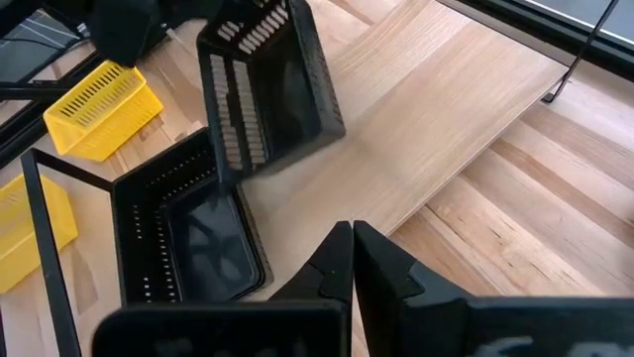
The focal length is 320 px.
Query: What distance is pixel 471,24 from the camera at?
Result: 34.4 cm.
Query: Work out how far pixel 526,224 is from the camera's viewpoint.
Result: 29.3 cm.
Query: How far does the camera sit from pixel 334,77?
Result: 37.1 cm.
